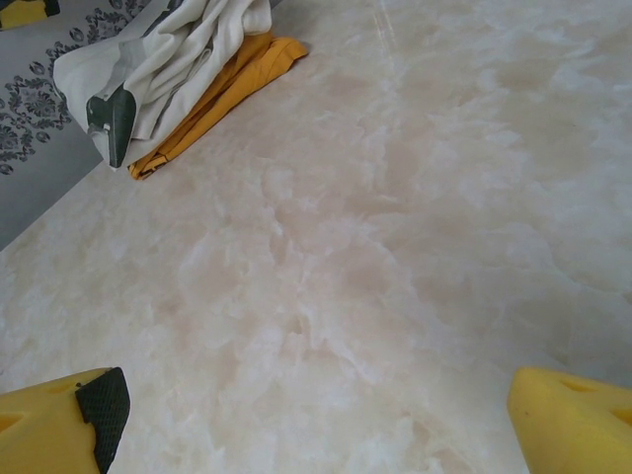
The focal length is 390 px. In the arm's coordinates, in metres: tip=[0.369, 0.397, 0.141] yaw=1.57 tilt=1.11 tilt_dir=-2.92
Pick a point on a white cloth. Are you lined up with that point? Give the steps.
White cloth: at (165, 66)
Spot straight below the gripper: (421, 449)
Gap right in the image ≈ -0.173 m
Gap up in the image ≈ 0.319 m
Image right, in the arm's axes = (cos(yaw), sin(yaw)) = (cos(1.57), sin(1.57)) = (0.001, 1.000)
Image up, in the arm's axes = (-sin(yaw), cos(yaw)) = (-1.000, 0.001)
Move = gap right · image right + gap up · image up = -0.173 · (0.001, 1.000) + 0.319 · (-1.000, 0.001) = (-0.319, -0.173) m
Goal = tip + move = (0.369, 0.397) + (-0.319, -0.173) = (0.050, 0.224) m
Distance to move = √((-0.319)² + (-0.173)²) = 0.363 m
Lined up (within 0.02 m)? 0.363 ≥ 0.02, so no
